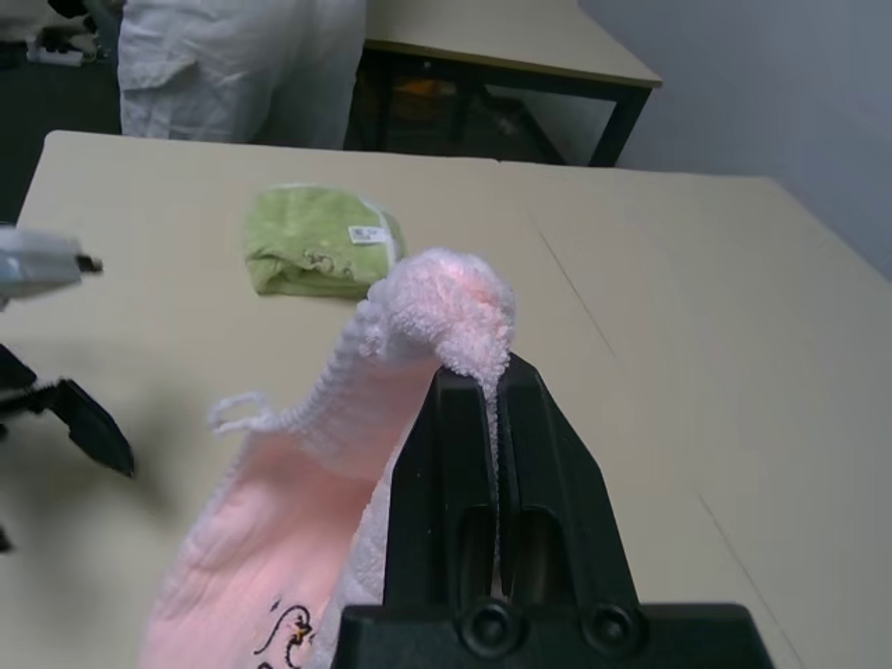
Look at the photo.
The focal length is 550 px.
**Hey, how would you shift the towel at pixel (x=317, y=240) so it ends up where the tucked white tag at pixel (x=360, y=236) is? Use the camera's left/right, up/down and forward/back.**
Right by 37 mm, up by 8 mm, forward by 22 mm.

**Do you think the towel at pixel (x=317, y=240) is too wide for the gripper fingers if they open to 80 mm?**
Yes.

